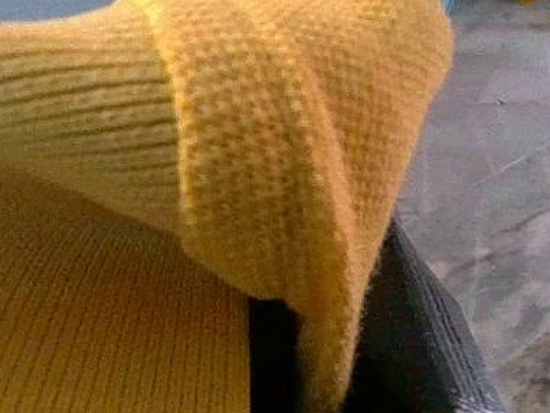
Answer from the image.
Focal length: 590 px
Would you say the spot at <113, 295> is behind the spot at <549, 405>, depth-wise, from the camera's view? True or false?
False

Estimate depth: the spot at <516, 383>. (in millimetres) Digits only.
919

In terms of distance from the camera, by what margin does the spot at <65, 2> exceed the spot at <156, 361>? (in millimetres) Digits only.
259

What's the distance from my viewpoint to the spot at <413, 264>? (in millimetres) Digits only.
69

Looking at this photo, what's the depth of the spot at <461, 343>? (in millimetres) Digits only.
65

